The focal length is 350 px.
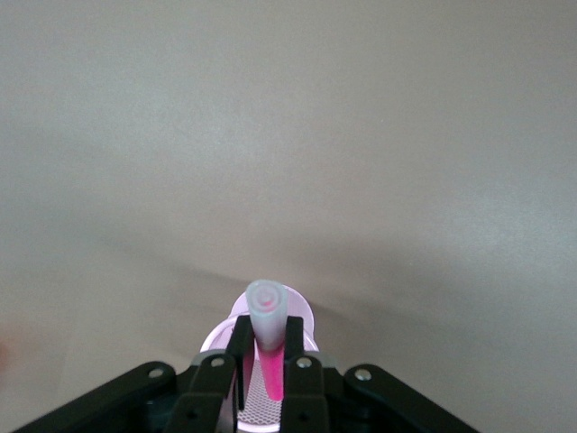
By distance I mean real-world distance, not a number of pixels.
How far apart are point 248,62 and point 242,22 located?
1.46 inches

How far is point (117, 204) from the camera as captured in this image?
0.334 m

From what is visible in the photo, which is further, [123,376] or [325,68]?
[325,68]

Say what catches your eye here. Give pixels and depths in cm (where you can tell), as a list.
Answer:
- marker (268, 316): 14.1 cm
- cup (305, 316)

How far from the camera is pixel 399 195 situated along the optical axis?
12.81 inches

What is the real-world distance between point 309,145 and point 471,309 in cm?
21.9

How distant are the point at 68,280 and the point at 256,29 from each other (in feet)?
0.985

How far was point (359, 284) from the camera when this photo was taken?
33.3cm

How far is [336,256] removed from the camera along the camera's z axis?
33.1cm

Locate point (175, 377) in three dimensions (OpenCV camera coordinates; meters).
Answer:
(-0.037, 0.051, 0.112)

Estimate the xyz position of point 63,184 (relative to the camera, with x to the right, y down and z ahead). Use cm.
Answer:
(-21.9, -3.5, 33.4)

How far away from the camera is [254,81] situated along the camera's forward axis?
32.2cm

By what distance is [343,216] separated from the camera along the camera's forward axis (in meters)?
0.328

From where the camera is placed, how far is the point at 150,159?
33.0 cm

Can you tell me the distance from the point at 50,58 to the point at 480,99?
402 millimetres

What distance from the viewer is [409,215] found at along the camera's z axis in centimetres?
32.6

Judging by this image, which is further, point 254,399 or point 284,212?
point 284,212

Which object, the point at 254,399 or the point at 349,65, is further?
the point at 349,65
